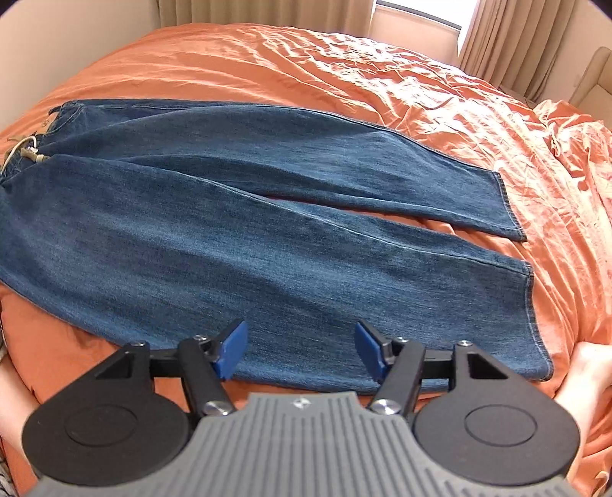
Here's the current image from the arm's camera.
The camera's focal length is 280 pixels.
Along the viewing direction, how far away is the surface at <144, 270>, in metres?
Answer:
0.252 m
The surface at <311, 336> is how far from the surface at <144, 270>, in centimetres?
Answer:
17.4 cm
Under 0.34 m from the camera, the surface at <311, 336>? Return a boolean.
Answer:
true
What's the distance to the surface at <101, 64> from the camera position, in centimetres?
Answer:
60.2 cm
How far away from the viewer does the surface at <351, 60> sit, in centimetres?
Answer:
64.7 cm
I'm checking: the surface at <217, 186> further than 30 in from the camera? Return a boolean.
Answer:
false
